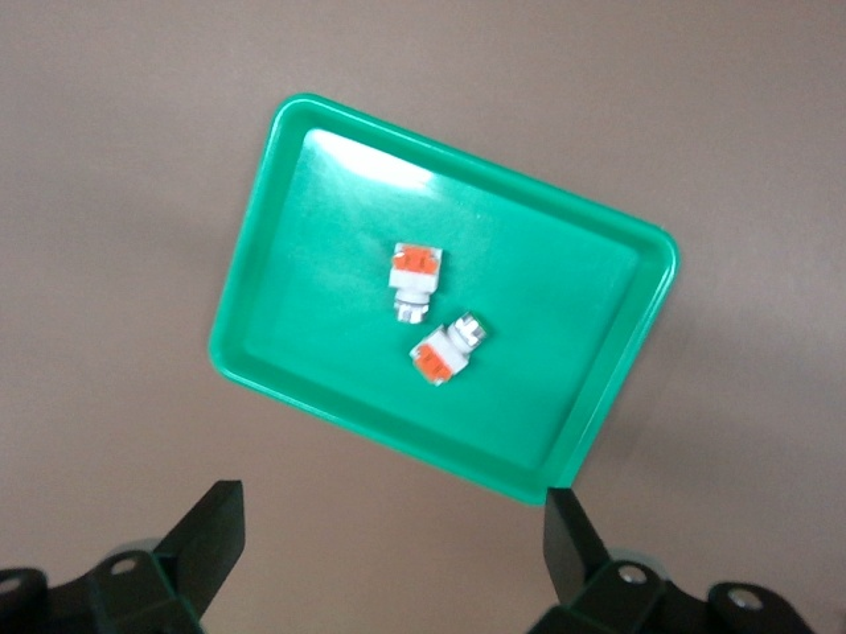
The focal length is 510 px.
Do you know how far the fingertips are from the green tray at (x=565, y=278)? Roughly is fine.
30 cm.
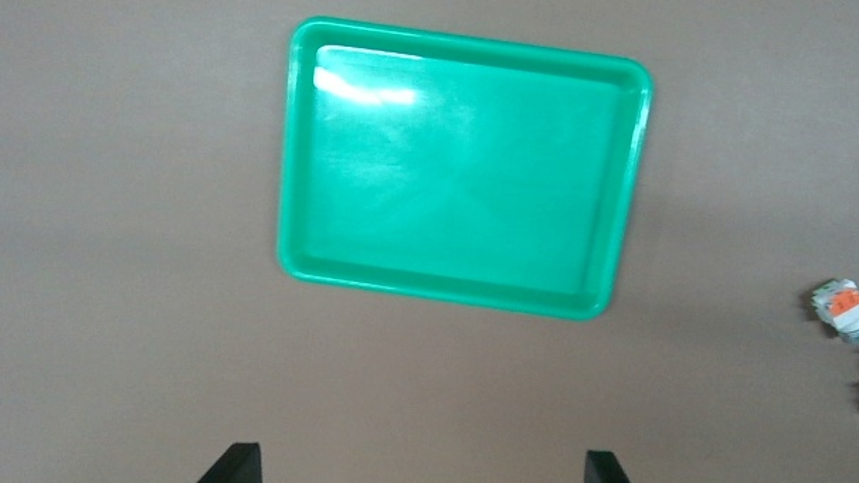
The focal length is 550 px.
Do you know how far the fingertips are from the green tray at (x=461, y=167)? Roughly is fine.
42 cm.
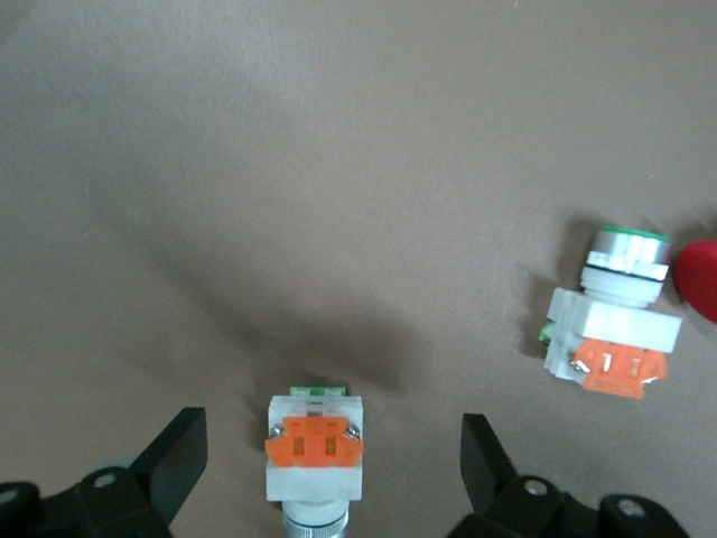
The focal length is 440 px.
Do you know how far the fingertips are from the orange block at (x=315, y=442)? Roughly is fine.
1 cm.
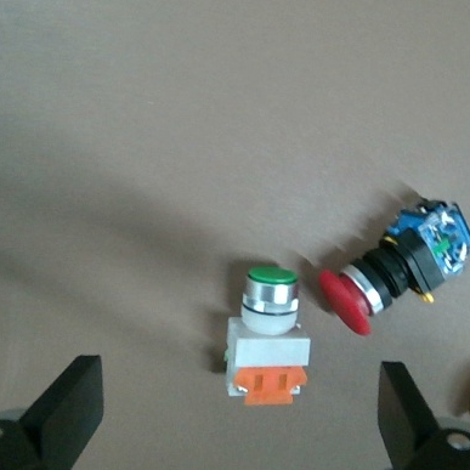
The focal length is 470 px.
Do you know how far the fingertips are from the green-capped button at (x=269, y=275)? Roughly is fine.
7 cm.
